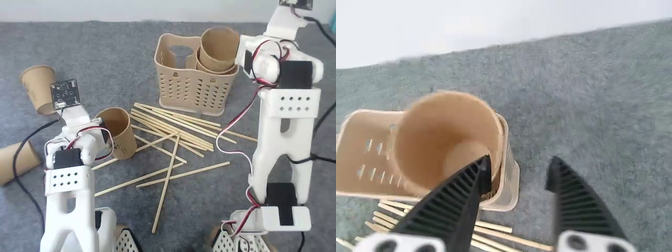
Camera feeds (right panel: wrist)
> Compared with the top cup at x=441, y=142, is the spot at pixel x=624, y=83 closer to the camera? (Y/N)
N
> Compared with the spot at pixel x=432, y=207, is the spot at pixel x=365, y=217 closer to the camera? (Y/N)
N
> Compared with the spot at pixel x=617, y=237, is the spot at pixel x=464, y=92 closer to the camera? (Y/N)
N
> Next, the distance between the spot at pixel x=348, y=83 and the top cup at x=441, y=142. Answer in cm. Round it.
From the spot at pixel x=348, y=83 to the top cup at x=441, y=142 it is 33cm.
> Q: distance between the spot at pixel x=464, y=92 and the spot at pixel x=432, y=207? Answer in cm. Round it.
The straight-line distance between the spot at pixel x=464, y=92 and the spot at pixel x=432, y=207 is 32cm.
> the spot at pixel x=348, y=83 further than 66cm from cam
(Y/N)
N
